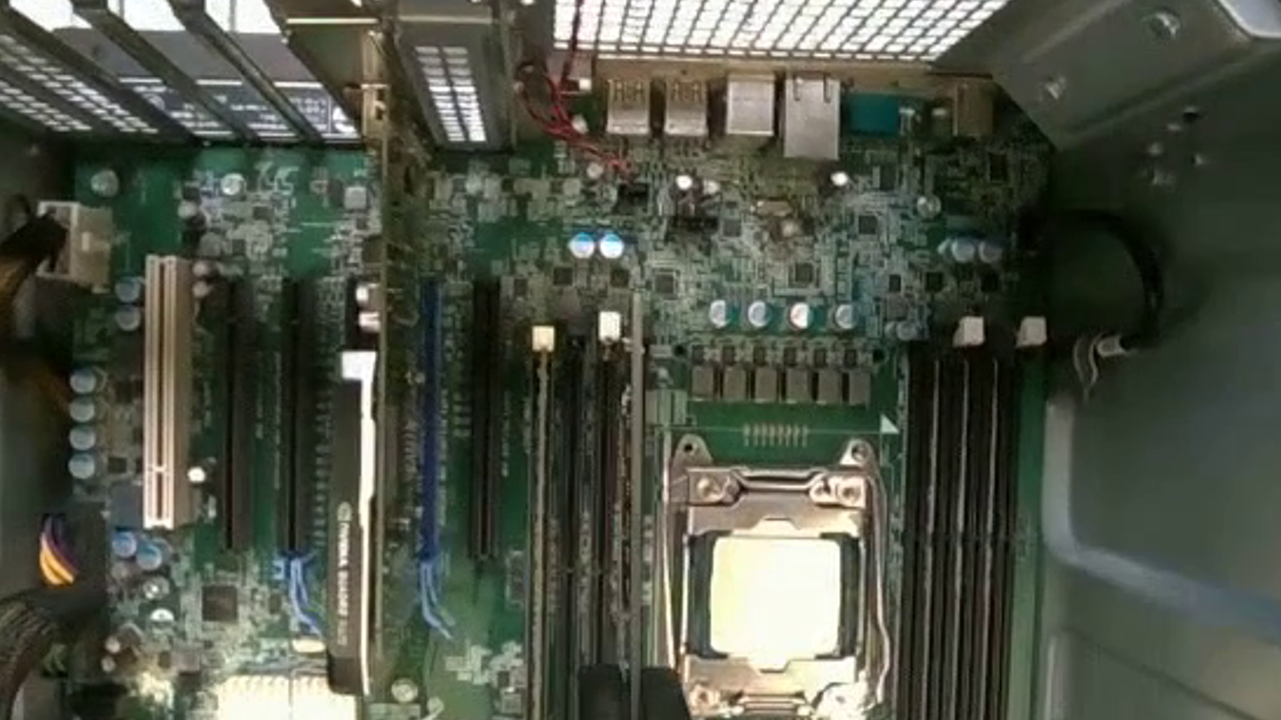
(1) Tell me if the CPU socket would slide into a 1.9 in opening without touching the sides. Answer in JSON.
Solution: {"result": false}
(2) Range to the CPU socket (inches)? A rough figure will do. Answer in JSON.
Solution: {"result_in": 12}
